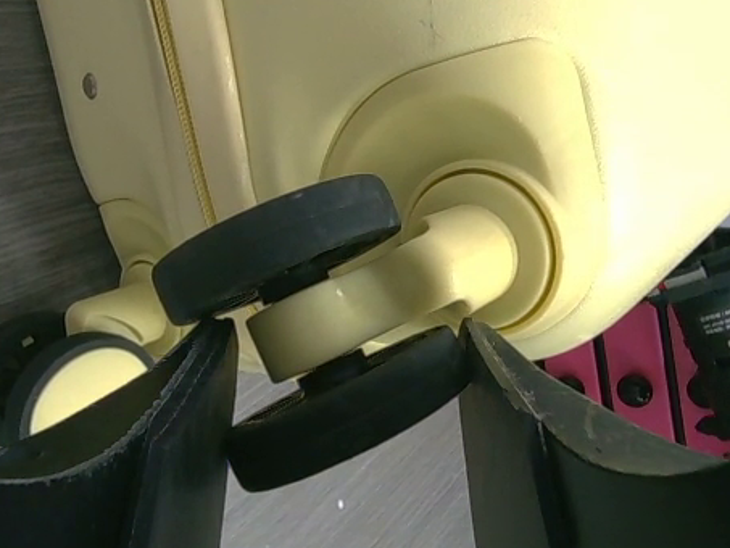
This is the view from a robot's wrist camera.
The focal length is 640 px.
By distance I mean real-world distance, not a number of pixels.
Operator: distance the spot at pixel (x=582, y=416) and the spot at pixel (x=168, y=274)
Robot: 8.0 cm
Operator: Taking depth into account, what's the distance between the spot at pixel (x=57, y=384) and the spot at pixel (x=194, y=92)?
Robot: 11.7 cm
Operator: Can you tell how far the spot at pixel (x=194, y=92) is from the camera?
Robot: 19.4 cm
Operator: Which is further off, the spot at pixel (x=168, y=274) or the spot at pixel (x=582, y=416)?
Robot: the spot at pixel (x=168, y=274)
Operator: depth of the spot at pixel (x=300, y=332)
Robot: 12.8 cm
